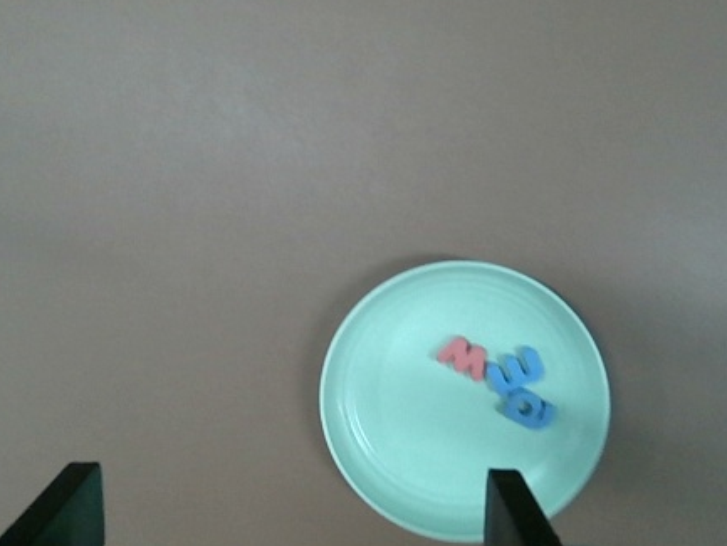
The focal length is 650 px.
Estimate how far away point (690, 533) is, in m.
0.466
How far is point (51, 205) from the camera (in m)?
0.506
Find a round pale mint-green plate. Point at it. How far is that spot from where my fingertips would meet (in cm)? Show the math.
Where the fingertips would meet: pixel (295, 500), depth: about 16.4 cm
Round pale mint-green plate: pixel (415, 430), depth: about 47.9 cm
Forward = object depth - fingertip depth = 47.9 - 16.4 = 31.5 cm
Right of the fingertips: about 6.9 cm
Down from the fingertips: about 6.8 cm
Distance = sqrt(forward^2 + right^2 + down^2) = sqrt(31.5^2 + 6.9^2 + 6.8^2) = 33.0 cm
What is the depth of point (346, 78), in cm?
47.2
